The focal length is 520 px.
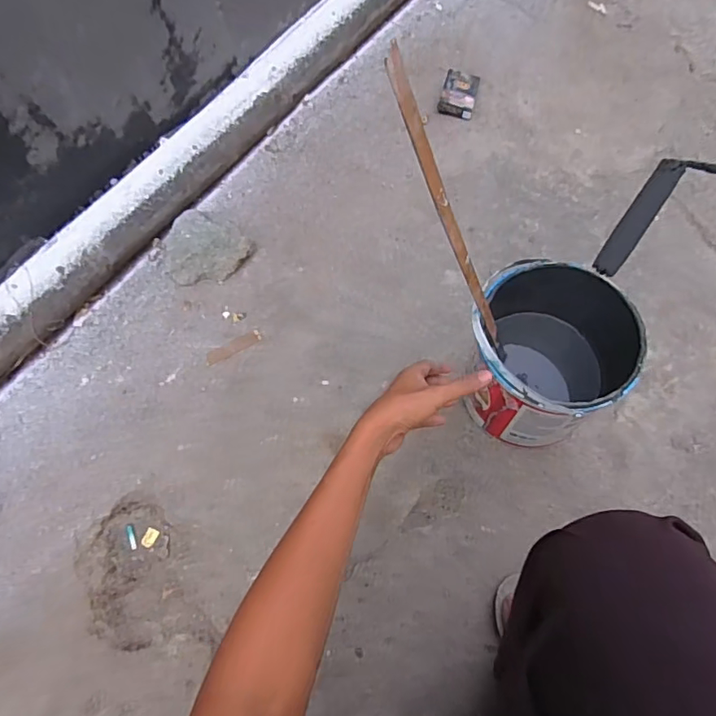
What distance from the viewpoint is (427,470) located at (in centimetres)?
70.1

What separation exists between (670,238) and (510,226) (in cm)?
25.9

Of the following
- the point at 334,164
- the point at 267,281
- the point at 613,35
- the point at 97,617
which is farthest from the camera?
the point at 613,35

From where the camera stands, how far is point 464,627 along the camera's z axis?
626 mm

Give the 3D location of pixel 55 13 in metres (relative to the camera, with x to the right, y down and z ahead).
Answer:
(-0.361, -0.414, 0.647)

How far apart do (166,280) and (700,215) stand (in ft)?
2.884

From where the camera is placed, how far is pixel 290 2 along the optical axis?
3.026ft

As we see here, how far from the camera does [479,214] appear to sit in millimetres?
858

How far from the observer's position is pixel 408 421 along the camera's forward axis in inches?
18.45

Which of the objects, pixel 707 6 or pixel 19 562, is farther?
pixel 707 6

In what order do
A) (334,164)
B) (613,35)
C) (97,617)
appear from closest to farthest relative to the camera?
(97,617)
(334,164)
(613,35)

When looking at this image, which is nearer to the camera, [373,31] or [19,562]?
[19,562]

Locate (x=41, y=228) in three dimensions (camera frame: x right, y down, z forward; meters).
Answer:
(-0.462, -0.190, 0.794)

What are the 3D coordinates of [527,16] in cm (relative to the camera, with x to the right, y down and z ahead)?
(34.7, -69.4, 102.8)

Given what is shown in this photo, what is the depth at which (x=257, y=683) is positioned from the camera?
0.314m

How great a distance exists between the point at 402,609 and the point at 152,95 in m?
0.811

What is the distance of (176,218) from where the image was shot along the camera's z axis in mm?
855

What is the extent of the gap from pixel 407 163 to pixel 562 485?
59.6 centimetres

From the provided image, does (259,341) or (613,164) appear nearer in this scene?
(259,341)

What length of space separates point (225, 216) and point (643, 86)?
0.817 m

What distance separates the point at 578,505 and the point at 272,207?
2.155 feet

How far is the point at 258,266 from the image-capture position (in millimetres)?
837

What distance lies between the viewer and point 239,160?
2.968 ft
